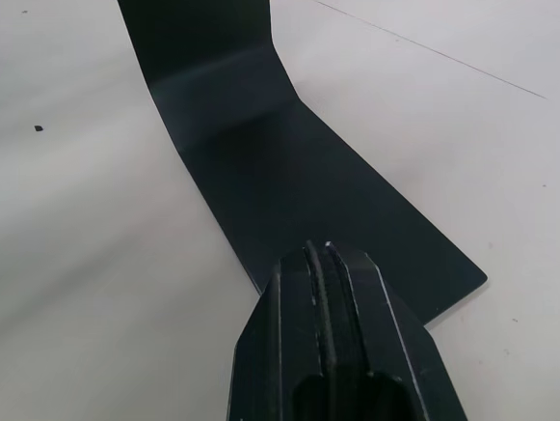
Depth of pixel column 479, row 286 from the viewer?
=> That's 103 mm.
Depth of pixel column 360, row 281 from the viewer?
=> That's 72 mm.
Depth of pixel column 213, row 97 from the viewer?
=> That's 144 mm.
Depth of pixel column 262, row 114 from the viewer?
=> That's 151 mm.
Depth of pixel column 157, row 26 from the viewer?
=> That's 123 mm.
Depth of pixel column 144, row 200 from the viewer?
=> That's 126 mm.
